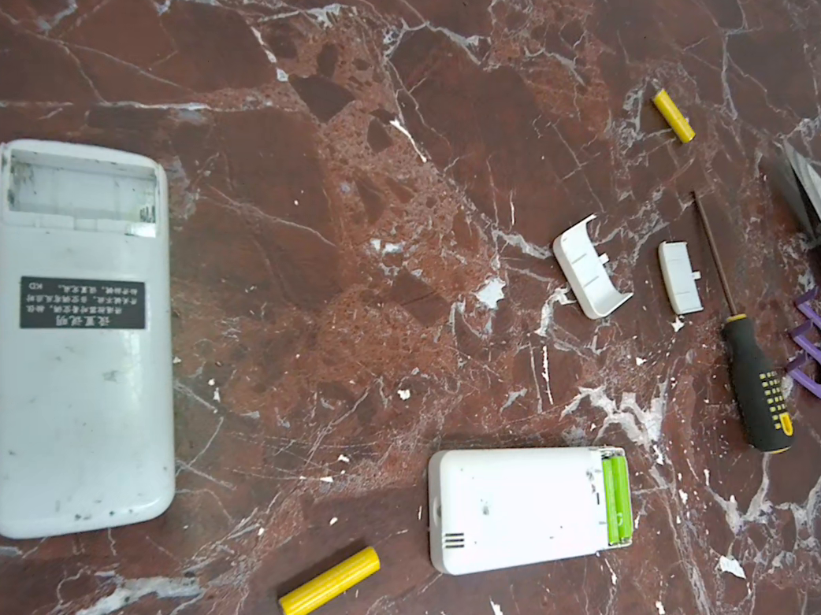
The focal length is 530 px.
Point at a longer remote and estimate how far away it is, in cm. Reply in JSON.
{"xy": [81, 341], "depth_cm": 19.0}
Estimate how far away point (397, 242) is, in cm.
27.7
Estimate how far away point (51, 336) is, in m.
0.186
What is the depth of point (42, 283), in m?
0.187
